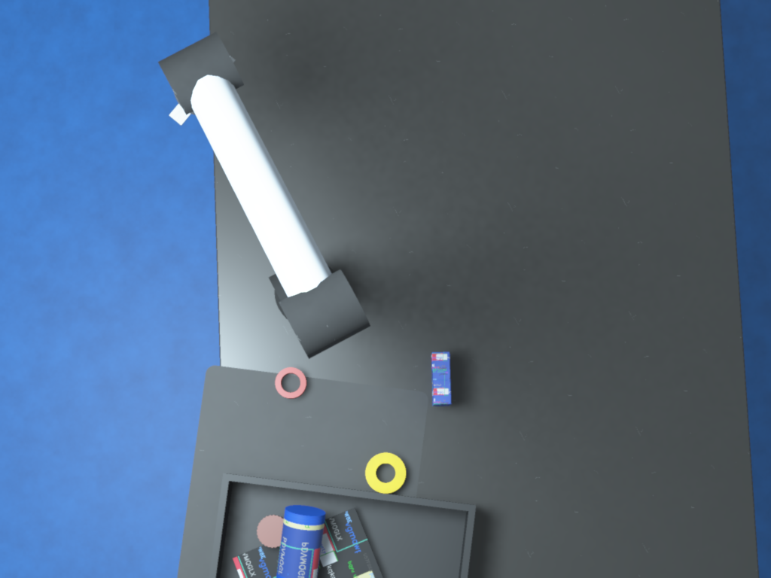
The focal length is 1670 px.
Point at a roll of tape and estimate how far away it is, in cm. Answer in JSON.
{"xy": [391, 461], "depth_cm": 268.6}
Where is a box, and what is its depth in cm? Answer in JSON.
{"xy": [440, 379], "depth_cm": 265.0}
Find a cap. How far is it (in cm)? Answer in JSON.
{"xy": [270, 530], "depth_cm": 265.3}
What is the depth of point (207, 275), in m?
3.594
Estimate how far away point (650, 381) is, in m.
2.719
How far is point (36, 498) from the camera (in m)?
3.540
